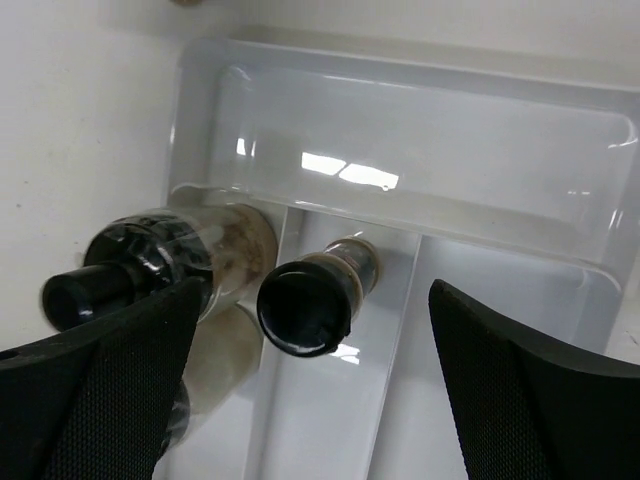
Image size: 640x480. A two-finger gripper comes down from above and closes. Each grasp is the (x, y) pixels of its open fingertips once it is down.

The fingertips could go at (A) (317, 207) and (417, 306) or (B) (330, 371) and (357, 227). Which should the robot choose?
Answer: B

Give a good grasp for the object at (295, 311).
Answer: [[277, 245], [365, 347]]

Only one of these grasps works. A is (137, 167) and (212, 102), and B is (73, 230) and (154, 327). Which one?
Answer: B

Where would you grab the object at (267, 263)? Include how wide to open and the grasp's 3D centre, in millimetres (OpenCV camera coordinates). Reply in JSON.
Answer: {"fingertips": [[103, 350], [150, 198]], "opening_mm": 76, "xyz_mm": [-89, 18, 172]}

